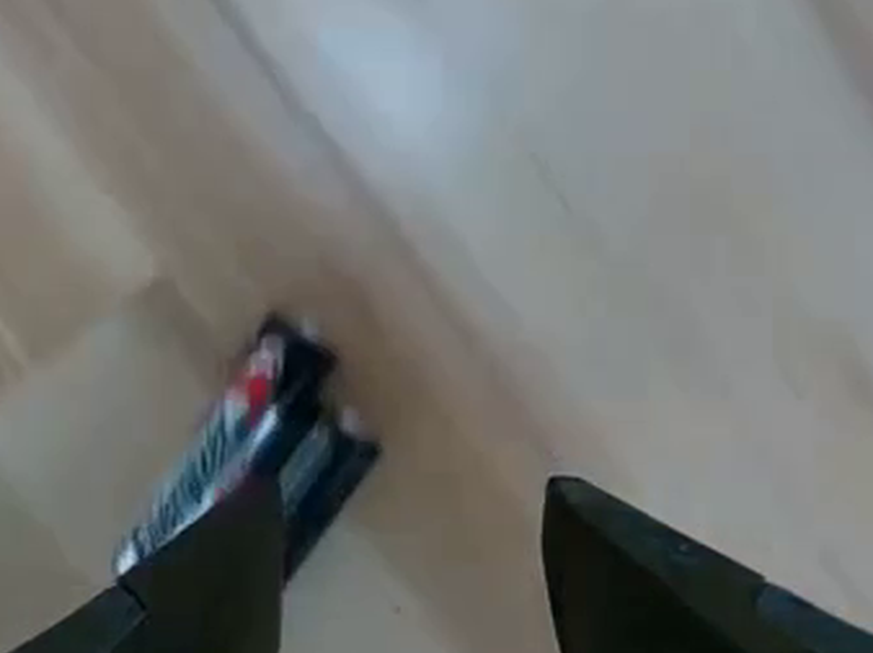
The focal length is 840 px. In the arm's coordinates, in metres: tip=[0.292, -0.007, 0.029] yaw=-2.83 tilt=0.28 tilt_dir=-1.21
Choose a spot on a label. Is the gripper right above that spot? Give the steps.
Label: pixel (244, 452)
Where the gripper would land: (394, 464)
Error right in the image ≈ -0.024 m
Error up in the image ≈ 0.004 m
Image right, in the arm's axes = (cos(yaw), sin(yaw)) = (cos(-2.83), sin(-2.83)) = (-0.952, -0.307)
Image up, in the arm's axes = (-sin(yaw), cos(yaw)) = (0.307, -0.952)
Move = error right × image right + error up × image up = -0.024 × (-0.952, -0.307) + 0.004 × (0.307, -0.952) = (0.024, 0.004) m
New position = tip + move = (0.292, -0.007) + (0.024, 0.004) = (0.316, -0.003) m
Length of the move = √(0.024² + 0.004²) = 0.024 m
Lined up (within 0.02 m)? 0.024 ≥ 0.02, so no
